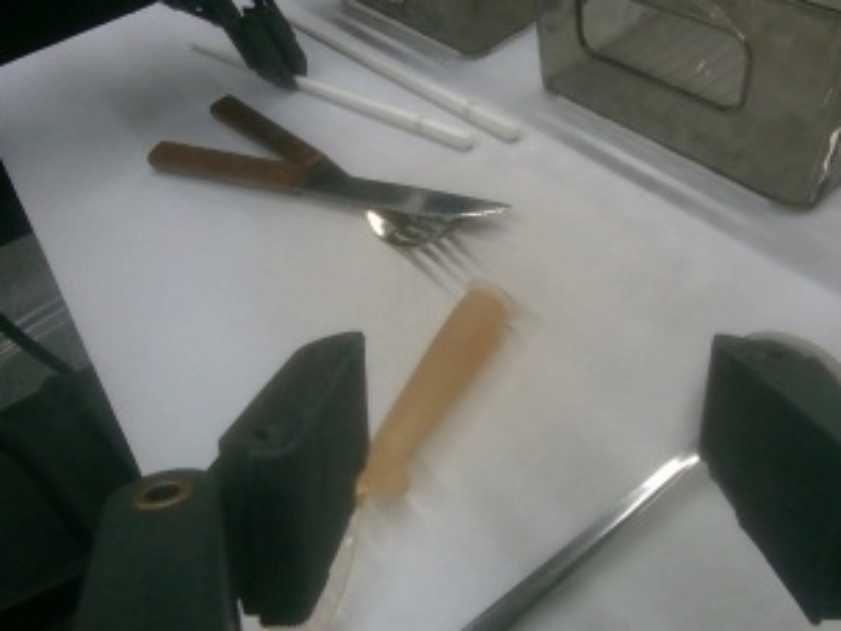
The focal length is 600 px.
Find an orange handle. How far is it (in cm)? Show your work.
Pixel: (466, 339)
Endpoints: (369, 495), (496, 290)
Size in pixels = sqrt((496 - 369)^2 + (495 - 290)^2) = 241 px
Physical size ≈ 8.1 cm
Distance = focal length * physical size / size in pixels = 600 * 8.1 / 241 = 20.2 cm
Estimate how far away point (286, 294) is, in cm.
24.9
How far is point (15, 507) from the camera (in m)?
0.247
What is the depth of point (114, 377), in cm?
23.5
